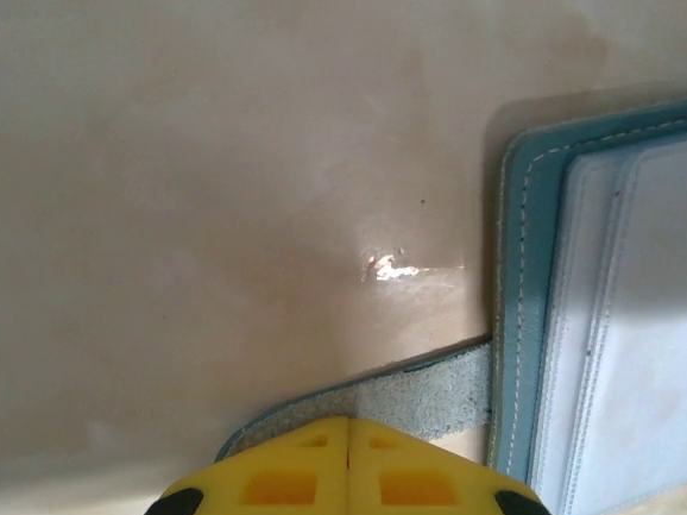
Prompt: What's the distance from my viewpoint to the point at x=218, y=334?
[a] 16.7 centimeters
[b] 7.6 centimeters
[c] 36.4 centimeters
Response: b

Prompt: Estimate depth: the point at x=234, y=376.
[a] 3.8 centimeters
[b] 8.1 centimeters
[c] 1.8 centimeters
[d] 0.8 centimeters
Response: b

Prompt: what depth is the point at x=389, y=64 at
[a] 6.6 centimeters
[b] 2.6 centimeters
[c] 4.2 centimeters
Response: a

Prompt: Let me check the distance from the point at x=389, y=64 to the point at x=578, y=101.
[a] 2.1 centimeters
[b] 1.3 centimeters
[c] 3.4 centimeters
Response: c

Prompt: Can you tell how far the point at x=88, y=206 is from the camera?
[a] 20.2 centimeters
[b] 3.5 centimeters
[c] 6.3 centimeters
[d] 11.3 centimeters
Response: c

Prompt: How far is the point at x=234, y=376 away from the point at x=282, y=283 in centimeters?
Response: 1.9 centimeters.

